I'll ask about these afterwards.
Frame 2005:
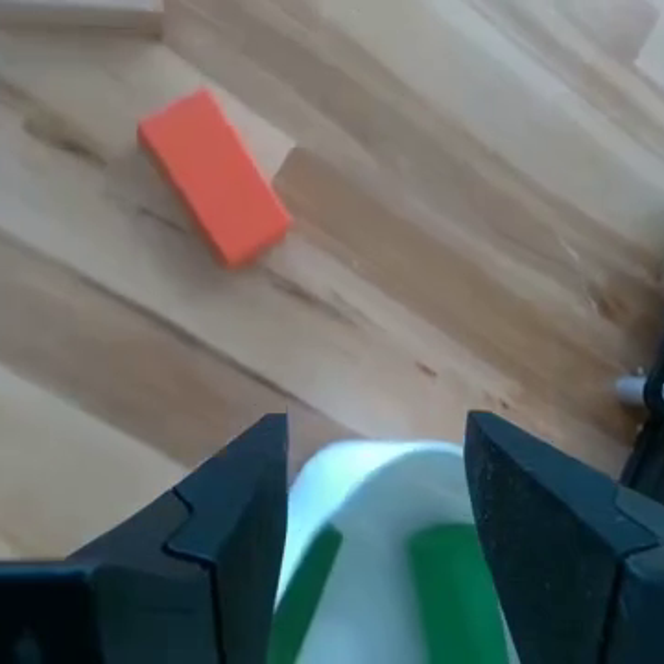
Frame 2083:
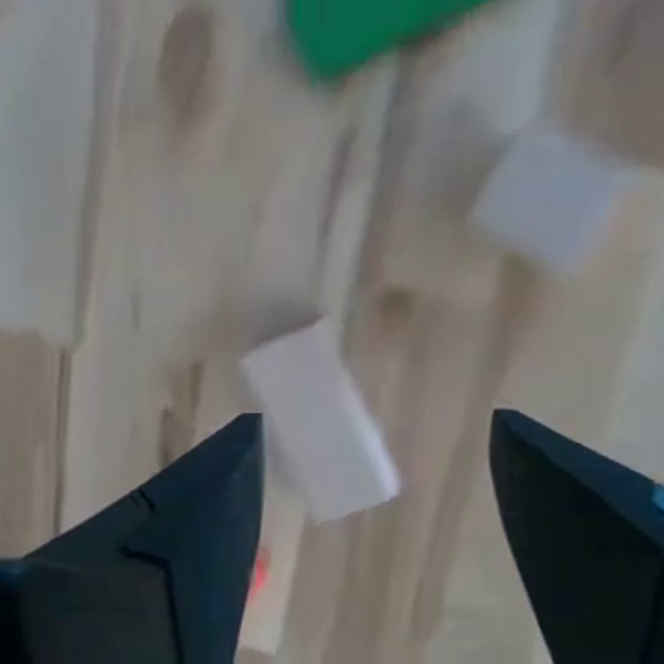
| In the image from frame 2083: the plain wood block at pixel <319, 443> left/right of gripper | left |
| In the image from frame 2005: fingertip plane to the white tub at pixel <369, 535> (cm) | 10.1 |
